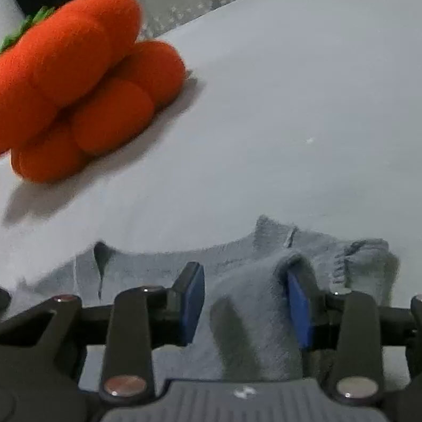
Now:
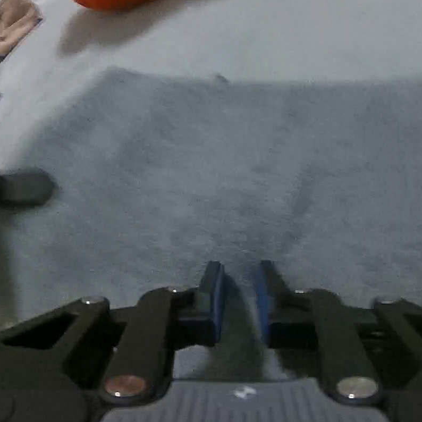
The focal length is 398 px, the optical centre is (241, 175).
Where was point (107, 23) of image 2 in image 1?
[41, 194]
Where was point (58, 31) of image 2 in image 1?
[5, 199]
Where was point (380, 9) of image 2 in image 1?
[232, 167]
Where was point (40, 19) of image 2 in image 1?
out of view
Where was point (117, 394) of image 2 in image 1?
on the gripper
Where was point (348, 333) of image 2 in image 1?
on the gripper
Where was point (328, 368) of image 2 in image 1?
on the gripper
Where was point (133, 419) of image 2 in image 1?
on the gripper
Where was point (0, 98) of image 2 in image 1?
out of view
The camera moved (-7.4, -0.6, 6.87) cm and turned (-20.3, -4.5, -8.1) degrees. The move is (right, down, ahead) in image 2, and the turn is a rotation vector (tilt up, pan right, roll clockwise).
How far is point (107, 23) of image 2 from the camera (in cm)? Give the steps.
In image 1: (41, 194)
Lens distortion: too large to triangulate
Depth ≈ 49.7 cm
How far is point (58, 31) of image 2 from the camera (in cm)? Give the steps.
In image 1: (5, 199)
Lens distortion: too large to triangulate
Depth ≈ 60.4 cm
